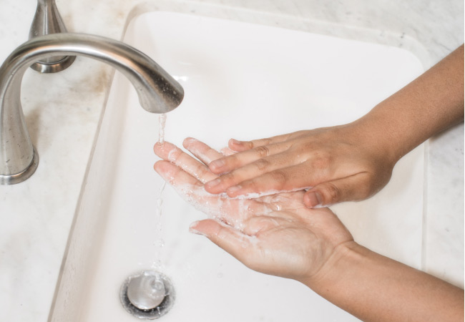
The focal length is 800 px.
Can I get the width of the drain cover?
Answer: ~60 millimetres.
